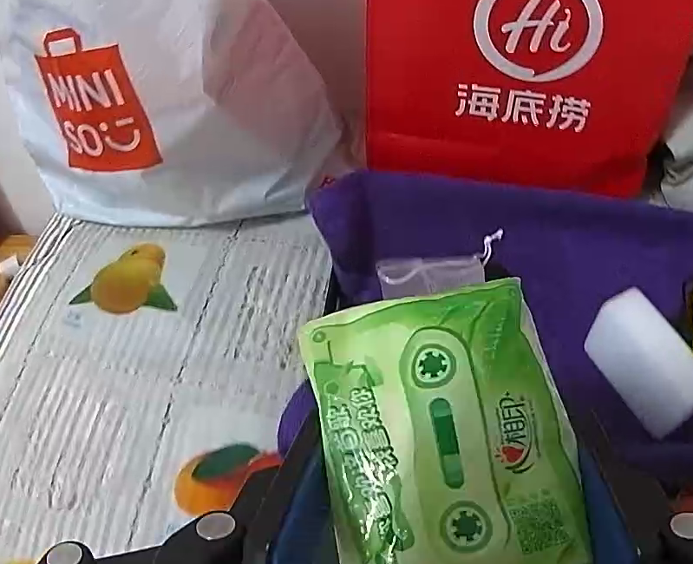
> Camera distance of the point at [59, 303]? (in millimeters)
Maybe 359 millimeters.
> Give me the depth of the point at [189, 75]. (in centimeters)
Estimated at 27.5 centimeters.
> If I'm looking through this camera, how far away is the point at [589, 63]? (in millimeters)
It's 312 millimeters away.
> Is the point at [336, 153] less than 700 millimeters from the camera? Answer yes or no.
Yes
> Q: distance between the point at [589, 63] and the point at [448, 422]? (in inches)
12.2 inches or so.
